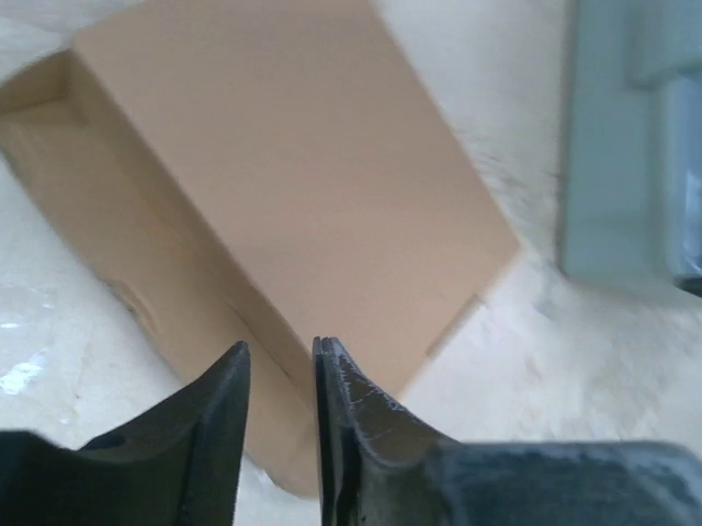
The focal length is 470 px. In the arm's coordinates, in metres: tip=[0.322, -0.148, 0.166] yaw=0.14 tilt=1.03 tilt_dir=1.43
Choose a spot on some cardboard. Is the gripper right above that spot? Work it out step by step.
Cardboard: pixel (229, 147)
Spot straight below the gripper: (197, 335)
Offset right in the picture ≈ 0.005 m
Offset up in the picture ≈ 0.100 m
Picture right, in the arm's axes = (cos(yaw), sin(yaw)) = (cos(0.14), sin(0.14)) = (0.990, 0.140)
Picture up, in the arm's axes = (-sin(yaw), cos(yaw)) = (-0.140, 0.990)
Move = offset right * picture right + offset up * picture up = 0.005 * (0.990, 0.140) + 0.100 * (-0.140, 0.990) = (-0.009, 0.100) m
Goal = tip + move = (0.322, -0.148) + (-0.009, 0.100) = (0.313, -0.048) m
Length of the move = sqrt((-0.009)^2 + 0.100^2) = 0.100 m
Lined up (within 0.02 m)? 0.100 >= 0.02, so no
